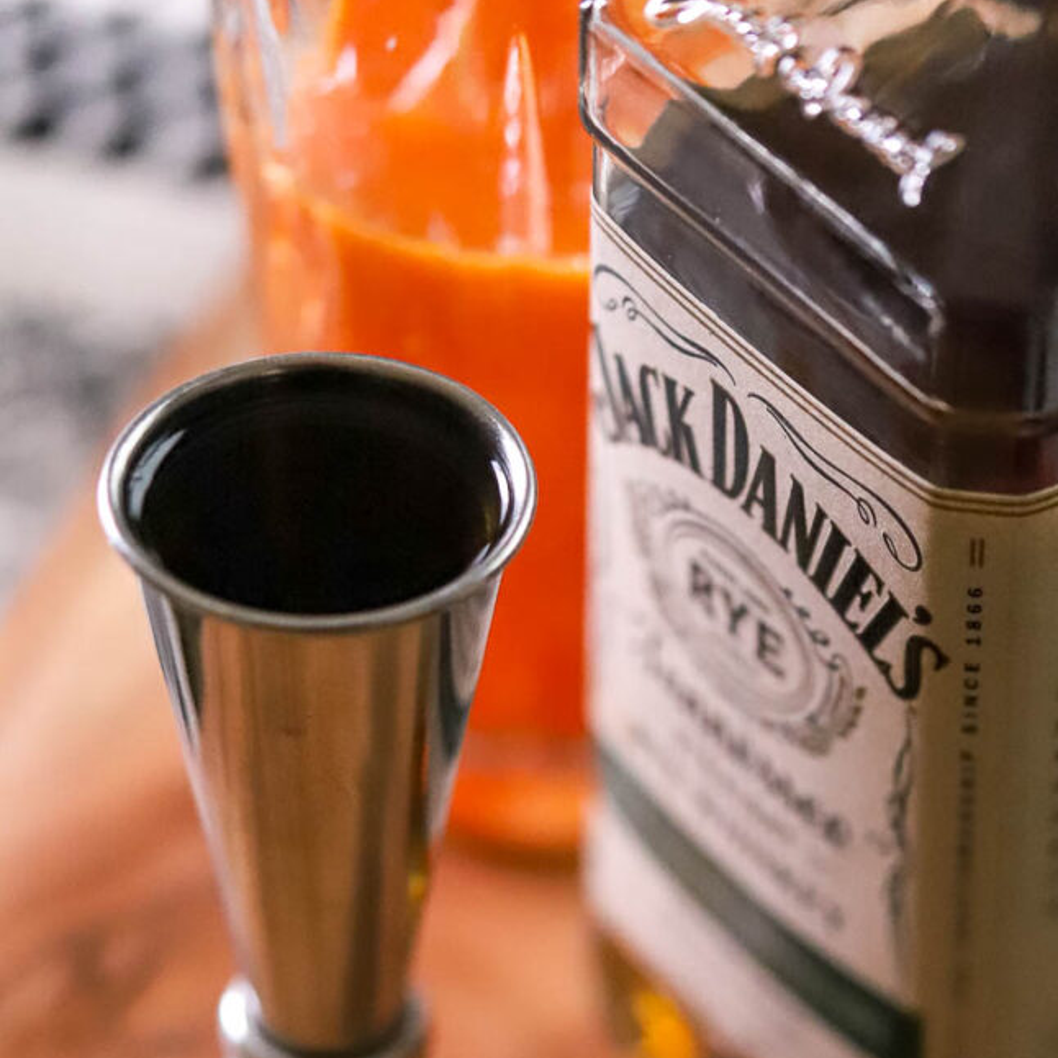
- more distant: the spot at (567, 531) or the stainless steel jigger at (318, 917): The spot at (567, 531).
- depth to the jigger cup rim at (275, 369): 34.7 cm.
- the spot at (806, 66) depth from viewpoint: 35.1 cm.
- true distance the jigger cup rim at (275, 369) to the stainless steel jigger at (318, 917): 5.8 cm.
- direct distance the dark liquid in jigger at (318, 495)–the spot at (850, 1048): 10.0 cm.
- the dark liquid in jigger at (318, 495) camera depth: 35.6 cm.
